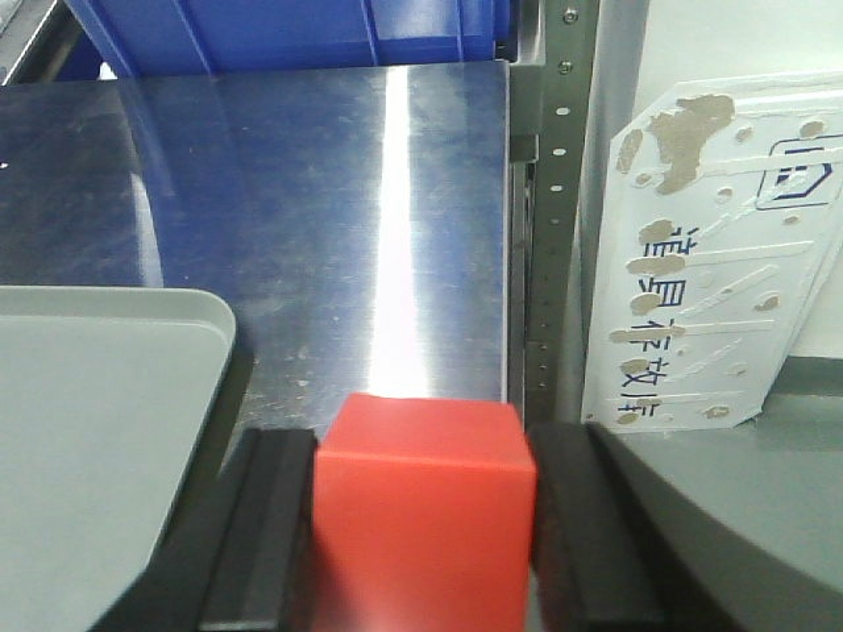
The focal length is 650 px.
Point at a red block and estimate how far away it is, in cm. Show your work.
Location: (426, 483)
Edge pixels: (314, 513), (532, 513)
Apparent size = 532 - 314 = 218 px
Actual size ≈ 3.2 cm
Distance = focal length × actual size / apparent size = 650 × 3.2 / 218 = 9.5 cm
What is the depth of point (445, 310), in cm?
33.8
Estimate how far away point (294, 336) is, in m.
0.334
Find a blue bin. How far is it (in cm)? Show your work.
Location: (141, 36)
Edge pixels: (91, 38), (502, 38)
Apparent size = 502 - 91 = 411 px
Actual size ≈ 32.1 cm
Distance = focal length × actual size / apparent size = 650 × 32.1 / 411 = 50.8 cm
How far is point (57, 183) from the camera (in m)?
0.442
